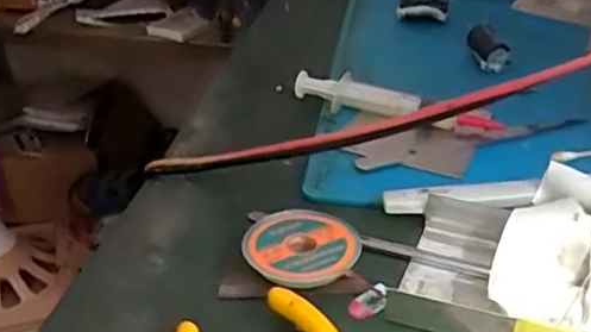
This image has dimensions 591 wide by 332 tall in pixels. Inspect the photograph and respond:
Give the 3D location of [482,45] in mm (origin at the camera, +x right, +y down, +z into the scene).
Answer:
(109, -70, 411)

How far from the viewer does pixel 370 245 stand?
0.289 m

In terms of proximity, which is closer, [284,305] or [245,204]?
[284,305]

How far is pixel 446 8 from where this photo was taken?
458mm

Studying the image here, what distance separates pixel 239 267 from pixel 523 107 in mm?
186

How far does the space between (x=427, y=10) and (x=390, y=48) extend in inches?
1.58

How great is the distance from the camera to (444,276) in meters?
0.278

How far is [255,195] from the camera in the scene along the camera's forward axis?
33.0 cm

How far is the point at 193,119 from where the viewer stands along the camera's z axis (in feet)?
1.276

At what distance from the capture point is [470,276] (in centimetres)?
27.4

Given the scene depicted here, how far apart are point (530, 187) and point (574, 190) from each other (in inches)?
0.89

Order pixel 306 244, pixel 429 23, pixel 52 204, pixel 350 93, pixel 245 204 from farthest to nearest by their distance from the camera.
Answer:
pixel 52 204, pixel 429 23, pixel 350 93, pixel 245 204, pixel 306 244

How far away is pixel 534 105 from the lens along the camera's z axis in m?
0.368

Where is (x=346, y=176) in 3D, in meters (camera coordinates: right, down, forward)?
(0.024, 0.005, 0.336)

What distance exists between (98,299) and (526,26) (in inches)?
12.94

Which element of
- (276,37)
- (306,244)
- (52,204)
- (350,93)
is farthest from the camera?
(52,204)

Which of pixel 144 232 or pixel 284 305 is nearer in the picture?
pixel 284 305

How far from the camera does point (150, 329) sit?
0.261 meters

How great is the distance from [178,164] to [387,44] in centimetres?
21.2

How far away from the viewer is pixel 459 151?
0.354 meters

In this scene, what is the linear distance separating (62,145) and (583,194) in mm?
1312

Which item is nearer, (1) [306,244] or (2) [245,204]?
(1) [306,244]

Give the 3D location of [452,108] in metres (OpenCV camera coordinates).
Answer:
(0.061, -0.022, 0.273)
